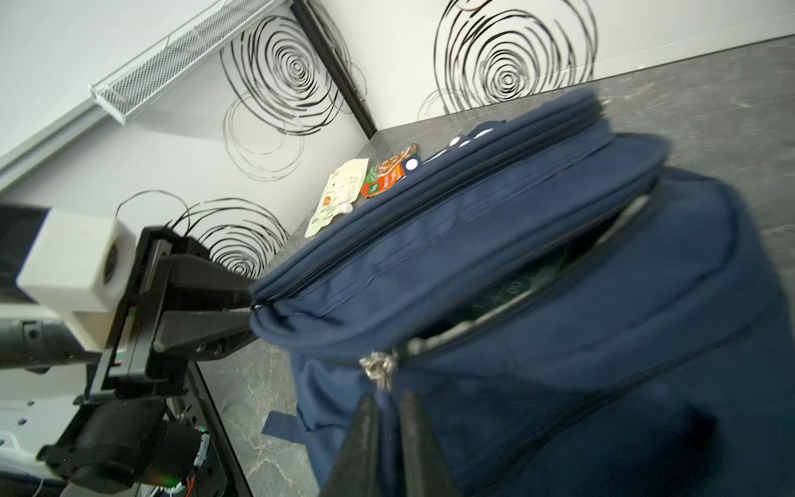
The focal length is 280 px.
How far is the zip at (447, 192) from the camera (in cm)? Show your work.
Physical size ≈ 17.3 cm
Edges: (295, 279), (600, 106)
Size in the image = √((600 - 295)² + (279 - 106)²) = 351 px
Distance from the camera = focal length × physical size / size in the image = 280 × 17.3 / 351 = 13.8 cm
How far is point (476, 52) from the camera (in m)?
0.570
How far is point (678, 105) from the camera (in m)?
0.337
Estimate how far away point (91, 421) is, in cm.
29.2
